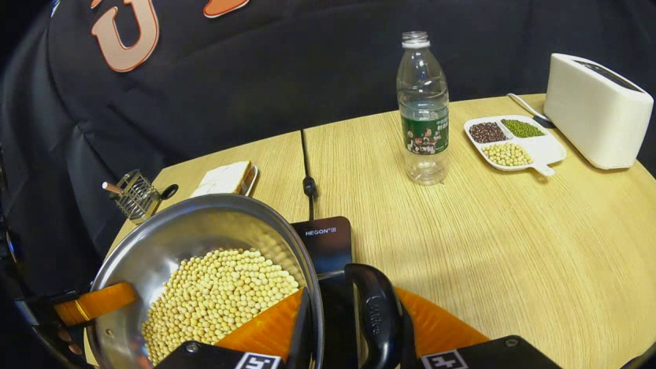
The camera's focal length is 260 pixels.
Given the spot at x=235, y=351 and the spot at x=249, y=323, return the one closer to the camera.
spot at x=235, y=351
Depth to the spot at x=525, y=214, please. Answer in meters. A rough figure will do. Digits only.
0.24
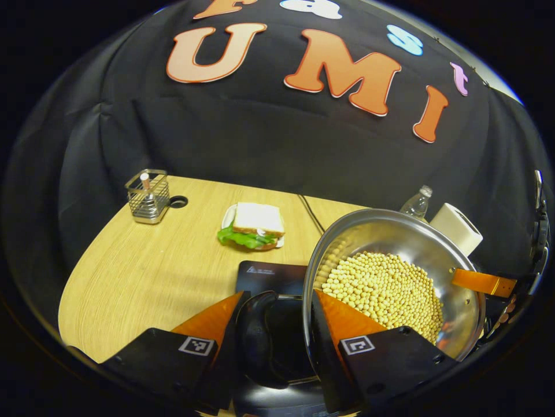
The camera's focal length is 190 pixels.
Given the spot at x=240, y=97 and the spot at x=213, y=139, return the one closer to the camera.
spot at x=240, y=97
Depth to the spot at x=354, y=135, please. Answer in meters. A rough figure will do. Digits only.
0.54
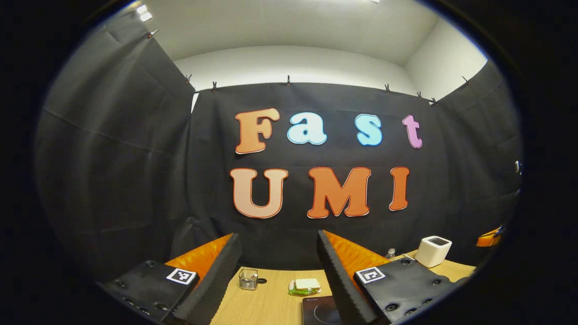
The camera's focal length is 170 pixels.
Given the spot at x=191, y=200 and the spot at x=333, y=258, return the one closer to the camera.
spot at x=333, y=258
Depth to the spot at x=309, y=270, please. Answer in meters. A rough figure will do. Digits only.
0.77
